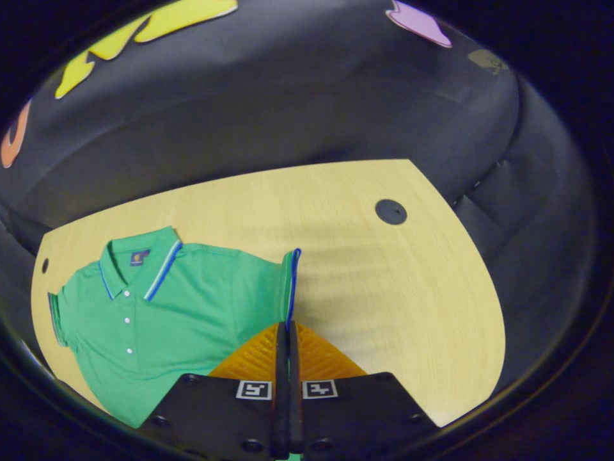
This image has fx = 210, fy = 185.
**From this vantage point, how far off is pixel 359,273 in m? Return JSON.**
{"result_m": 0.248}

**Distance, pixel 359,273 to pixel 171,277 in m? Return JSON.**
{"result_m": 0.247}

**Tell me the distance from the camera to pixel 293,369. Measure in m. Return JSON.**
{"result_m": 0.077}

